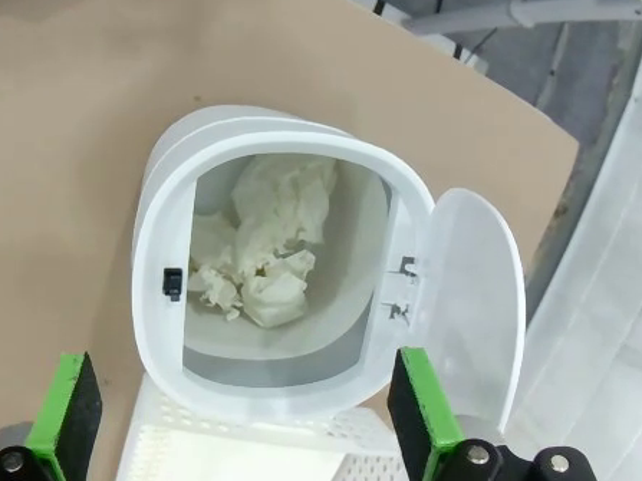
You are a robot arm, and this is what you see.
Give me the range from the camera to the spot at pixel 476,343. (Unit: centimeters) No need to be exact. 16 cm
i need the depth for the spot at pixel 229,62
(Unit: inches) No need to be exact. 12 in
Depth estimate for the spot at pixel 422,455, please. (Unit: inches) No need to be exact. 4 in
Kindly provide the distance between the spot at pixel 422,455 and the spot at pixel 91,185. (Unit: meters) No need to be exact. 0.27 m
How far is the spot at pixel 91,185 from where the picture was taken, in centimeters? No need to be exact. 30 cm
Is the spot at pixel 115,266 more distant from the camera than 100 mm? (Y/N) Y
